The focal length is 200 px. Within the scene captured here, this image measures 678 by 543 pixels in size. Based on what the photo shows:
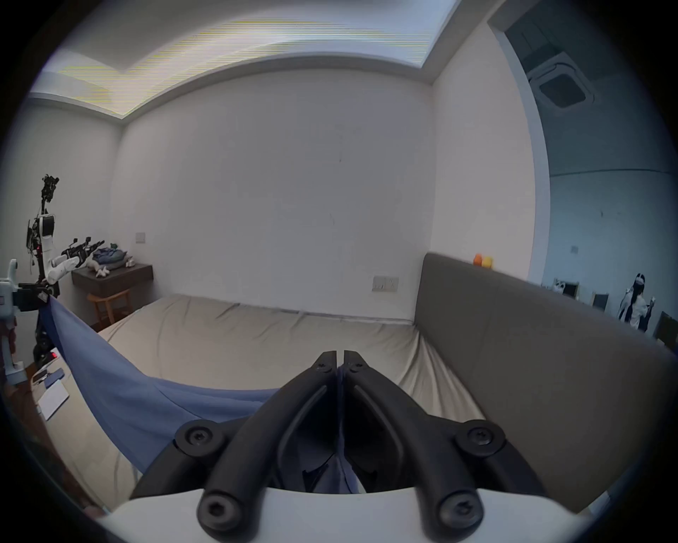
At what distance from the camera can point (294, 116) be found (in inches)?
43.39

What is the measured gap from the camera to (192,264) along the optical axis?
130.7 centimetres

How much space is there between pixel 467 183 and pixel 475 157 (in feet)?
0.50

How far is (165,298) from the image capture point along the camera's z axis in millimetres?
1224

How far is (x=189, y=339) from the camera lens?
0.83 m

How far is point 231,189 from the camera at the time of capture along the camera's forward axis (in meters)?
1.20

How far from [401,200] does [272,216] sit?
859 millimetres

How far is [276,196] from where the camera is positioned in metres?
1.22

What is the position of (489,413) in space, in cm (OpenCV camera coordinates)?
(53.7, 50.0, 45.9)

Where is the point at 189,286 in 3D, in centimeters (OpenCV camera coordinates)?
(-121.3, 11.7, 134.4)

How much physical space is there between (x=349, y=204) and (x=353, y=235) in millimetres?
205

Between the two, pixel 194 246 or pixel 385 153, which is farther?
pixel 194 246

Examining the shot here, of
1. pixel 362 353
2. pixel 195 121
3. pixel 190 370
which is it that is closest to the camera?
pixel 190 370

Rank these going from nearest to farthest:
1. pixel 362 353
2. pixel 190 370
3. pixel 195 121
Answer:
pixel 190 370
pixel 362 353
pixel 195 121

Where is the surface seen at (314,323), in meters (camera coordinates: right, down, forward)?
(-0.152, 0.324, 1.240)

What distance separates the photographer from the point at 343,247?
1302mm

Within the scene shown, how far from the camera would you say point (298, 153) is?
1166 millimetres

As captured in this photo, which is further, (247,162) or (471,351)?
(247,162)

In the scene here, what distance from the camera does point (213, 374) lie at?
0.66 meters

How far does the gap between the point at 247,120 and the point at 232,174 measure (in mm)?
439

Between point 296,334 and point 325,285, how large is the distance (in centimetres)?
40.2

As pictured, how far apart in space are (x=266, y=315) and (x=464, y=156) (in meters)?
1.54

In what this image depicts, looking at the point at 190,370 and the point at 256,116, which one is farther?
the point at 256,116
